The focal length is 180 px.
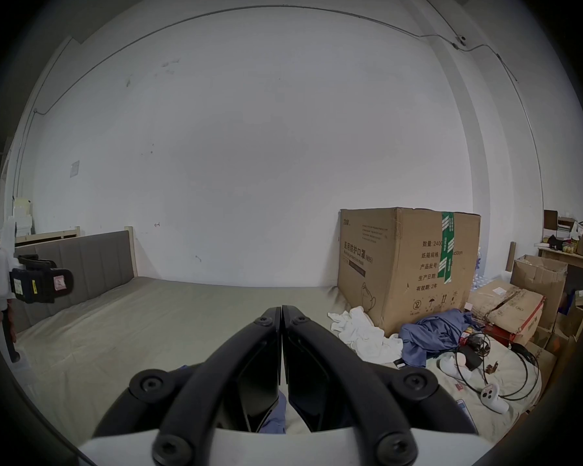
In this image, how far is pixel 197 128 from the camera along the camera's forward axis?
1.030 m

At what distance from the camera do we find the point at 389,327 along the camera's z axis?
1.881 feet

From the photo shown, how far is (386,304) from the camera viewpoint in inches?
22.48

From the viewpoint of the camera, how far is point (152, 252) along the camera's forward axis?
3.614ft

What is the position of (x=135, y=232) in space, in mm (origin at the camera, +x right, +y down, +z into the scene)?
(-1185, 7, 1078)

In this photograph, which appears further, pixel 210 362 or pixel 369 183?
pixel 369 183

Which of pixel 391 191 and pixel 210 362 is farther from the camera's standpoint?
pixel 391 191

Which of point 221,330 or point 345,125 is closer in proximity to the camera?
point 221,330

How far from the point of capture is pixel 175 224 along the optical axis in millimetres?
1095

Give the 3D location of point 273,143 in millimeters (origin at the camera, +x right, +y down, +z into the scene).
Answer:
(-111, -560, 1072)

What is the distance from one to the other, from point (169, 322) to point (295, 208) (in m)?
0.916

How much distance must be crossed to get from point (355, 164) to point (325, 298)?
33.35 inches

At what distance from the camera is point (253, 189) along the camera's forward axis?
3.605ft

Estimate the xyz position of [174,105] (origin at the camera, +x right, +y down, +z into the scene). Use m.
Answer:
(-0.888, -0.973, 0.993)

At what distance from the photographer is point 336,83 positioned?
3.389ft

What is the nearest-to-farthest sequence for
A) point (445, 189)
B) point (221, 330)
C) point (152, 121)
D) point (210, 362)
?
point (210, 362)
point (221, 330)
point (152, 121)
point (445, 189)

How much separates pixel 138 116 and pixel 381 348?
6.967 feet

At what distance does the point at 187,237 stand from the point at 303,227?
2.524 feet

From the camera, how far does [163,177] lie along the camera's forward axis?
3.460 feet

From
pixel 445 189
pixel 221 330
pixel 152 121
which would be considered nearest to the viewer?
pixel 221 330

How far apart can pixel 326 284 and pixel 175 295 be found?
943 millimetres

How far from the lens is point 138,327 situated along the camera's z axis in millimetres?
522

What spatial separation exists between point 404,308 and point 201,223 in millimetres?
1183
